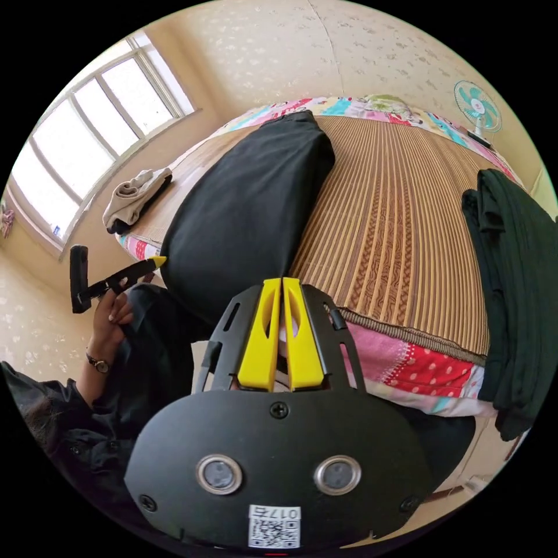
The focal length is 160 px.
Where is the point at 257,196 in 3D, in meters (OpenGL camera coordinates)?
(-0.031, 0.128, -0.213)

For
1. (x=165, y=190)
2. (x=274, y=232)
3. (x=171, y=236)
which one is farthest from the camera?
(x=165, y=190)

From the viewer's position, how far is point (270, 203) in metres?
0.199

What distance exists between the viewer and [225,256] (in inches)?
7.37

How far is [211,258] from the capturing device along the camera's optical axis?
7.60 inches

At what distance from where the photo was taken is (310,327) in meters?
0.081

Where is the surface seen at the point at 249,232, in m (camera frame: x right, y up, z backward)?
(-0.036, 0.064, -0.190)

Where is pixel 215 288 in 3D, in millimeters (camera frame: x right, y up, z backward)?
(-75, -4, -183)

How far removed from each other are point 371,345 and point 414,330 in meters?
0.045

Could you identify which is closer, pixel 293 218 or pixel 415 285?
pixel 415 285

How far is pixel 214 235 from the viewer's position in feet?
0.678

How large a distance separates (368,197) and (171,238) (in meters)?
0.326

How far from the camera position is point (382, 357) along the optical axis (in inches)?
4.60

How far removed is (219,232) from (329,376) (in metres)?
0.211

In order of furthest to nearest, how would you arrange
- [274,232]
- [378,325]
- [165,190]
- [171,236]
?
[165,190] → [171,236] → [274,232] → [378,325]

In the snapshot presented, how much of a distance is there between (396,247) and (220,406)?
20.2 cm

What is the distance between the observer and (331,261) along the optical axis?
0.167 meters

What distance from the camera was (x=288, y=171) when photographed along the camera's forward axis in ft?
0.708

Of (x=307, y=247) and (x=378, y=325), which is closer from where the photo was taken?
(x=378, y=325)

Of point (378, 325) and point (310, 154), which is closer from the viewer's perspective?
point (378, 325)

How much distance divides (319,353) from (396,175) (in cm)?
30.8

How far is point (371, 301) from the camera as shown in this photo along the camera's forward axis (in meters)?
0.137
